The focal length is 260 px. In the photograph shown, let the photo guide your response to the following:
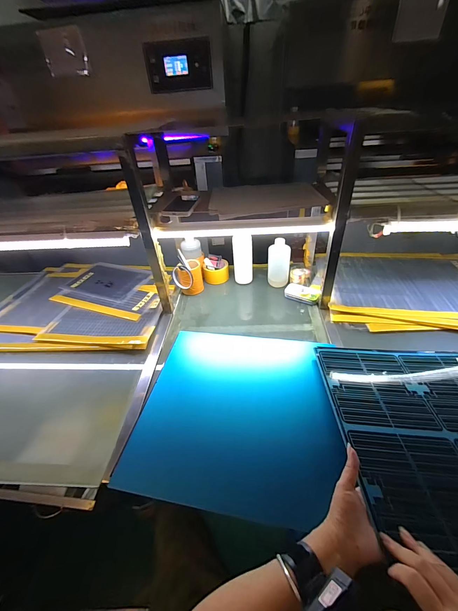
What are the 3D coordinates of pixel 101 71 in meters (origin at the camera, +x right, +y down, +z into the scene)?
(-0.863, -1.583, 1.779)

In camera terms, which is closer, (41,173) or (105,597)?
(105,597)

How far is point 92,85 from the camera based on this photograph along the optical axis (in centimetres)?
181.8

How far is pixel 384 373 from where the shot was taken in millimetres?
613

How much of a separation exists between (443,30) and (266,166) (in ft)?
4.482

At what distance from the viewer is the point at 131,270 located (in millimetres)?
1051

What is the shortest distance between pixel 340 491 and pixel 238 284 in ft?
2.359

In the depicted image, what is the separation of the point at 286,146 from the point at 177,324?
189.7 cm

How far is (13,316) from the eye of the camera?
2.848ft

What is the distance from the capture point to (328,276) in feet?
2.476

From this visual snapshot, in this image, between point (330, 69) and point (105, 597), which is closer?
point (105, 597)

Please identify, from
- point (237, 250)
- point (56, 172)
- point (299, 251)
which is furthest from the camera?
point (56, 172)

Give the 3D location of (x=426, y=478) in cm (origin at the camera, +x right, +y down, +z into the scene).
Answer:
(31.8, 27.9, 42.4)

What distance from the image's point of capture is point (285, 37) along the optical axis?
189.3 centimetres

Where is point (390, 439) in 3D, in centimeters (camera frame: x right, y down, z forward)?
(30.5, 25.1, 49.5)

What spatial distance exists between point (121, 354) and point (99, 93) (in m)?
2.064

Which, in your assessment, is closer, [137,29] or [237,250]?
[237,250]

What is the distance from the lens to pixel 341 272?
0.963 m

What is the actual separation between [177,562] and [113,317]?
0.625 m

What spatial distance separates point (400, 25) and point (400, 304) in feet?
6.313

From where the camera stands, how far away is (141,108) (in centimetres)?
188.8

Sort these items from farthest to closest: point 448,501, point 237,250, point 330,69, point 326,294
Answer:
1. point 330,69
2. point 237,250
3. point 326,294
4. point 448,501

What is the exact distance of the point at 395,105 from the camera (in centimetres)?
191.6
